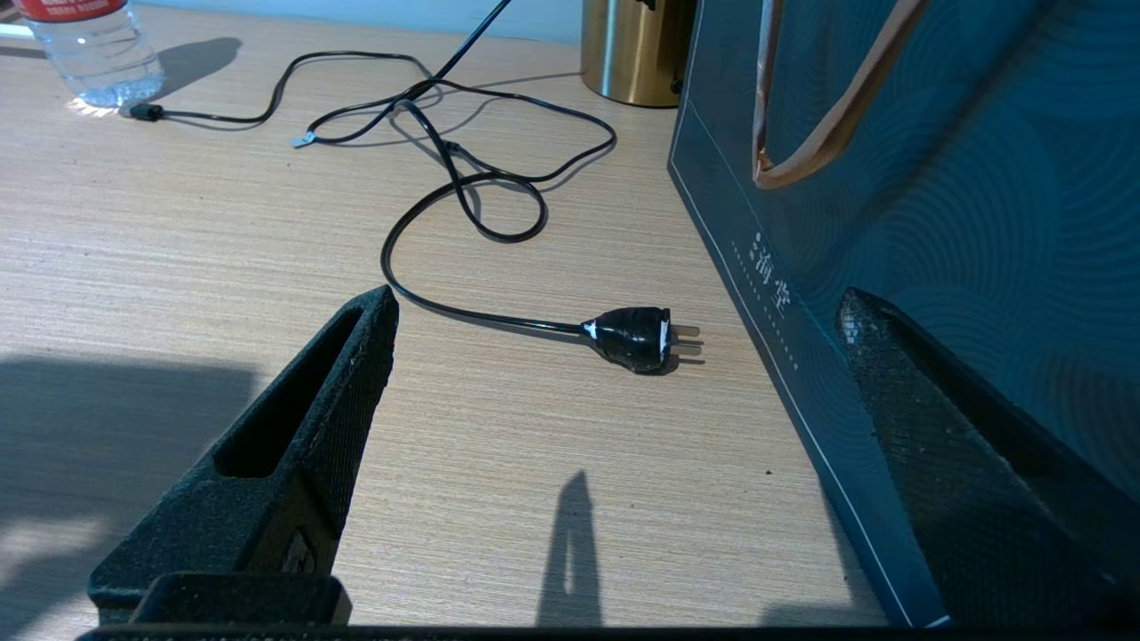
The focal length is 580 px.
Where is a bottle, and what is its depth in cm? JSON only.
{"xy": [101, 54], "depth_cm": 42.0}
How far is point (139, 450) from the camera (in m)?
0.249
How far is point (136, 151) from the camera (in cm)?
41.0
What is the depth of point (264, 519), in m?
0.067
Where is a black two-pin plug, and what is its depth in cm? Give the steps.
Position in the image: (631, 335)
Endpoints: (639, 307), (639, 373)
Apparent span = 373 - 307 = 66 px
Physical span ≈ 3.4 cm
Depth = focal length · physical span / apparent span = 580 · 3.4 / 66 = 29.9 cm
